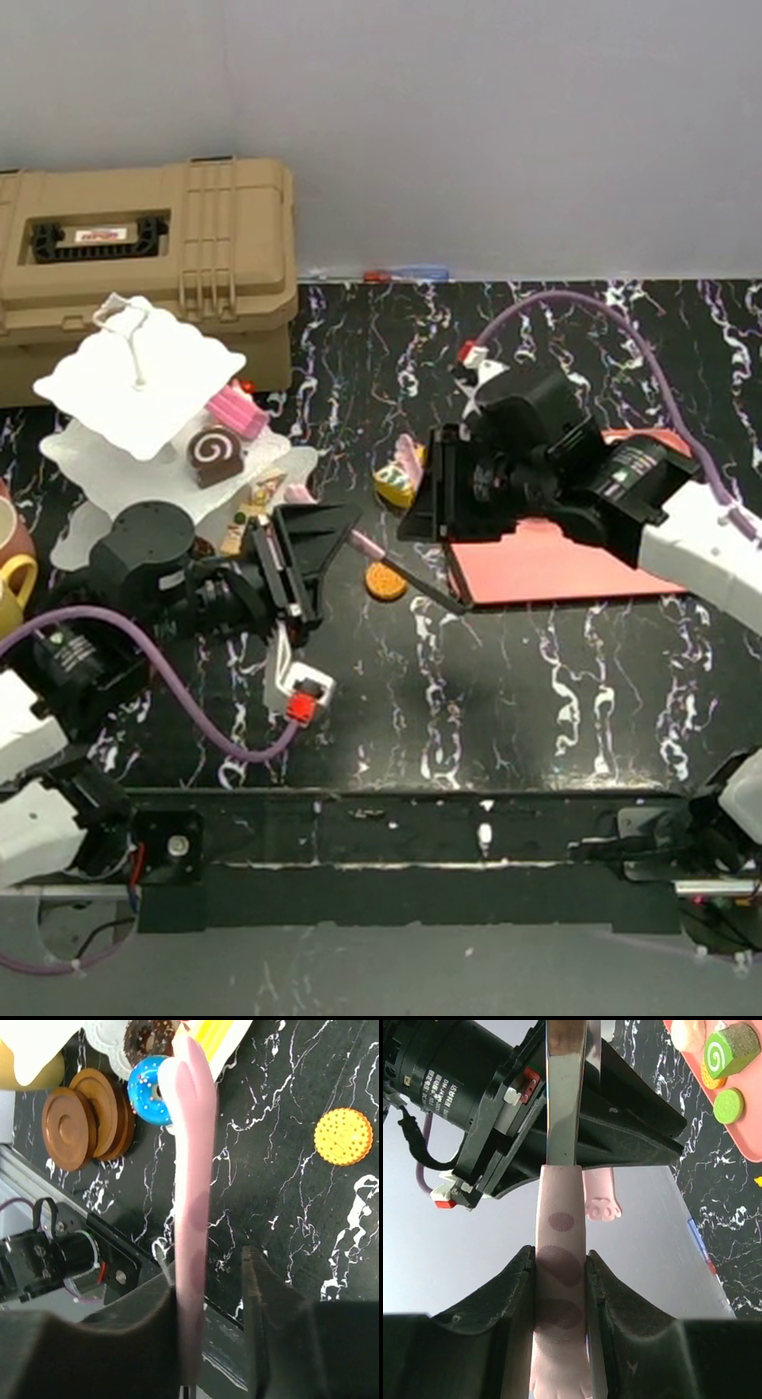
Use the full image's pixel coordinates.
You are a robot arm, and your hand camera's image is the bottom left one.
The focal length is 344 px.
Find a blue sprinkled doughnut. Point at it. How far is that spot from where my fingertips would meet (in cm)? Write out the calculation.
Where the fingertips would meet: pixel (219, 1253), depth: about 14.9 cm
Blue sprinkled doughnut: pixel (141, 1090), depth: about 34.0 cm
Forward = object depth - fingertip depth = 34.0 - 14.9 = 19.1 cm
Right of the fingertips: about -8.8 cm
Down from the fingertips: about -13.9 cm
Total distance = sqrt(forward^2 + right^2 + down^2) = sqrt(19.1^2 + (-8.8)^2 + (-13.9)^2) = 25.2 cm
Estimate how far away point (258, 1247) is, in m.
0.365
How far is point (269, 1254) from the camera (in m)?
0.360
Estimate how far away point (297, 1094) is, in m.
0.313
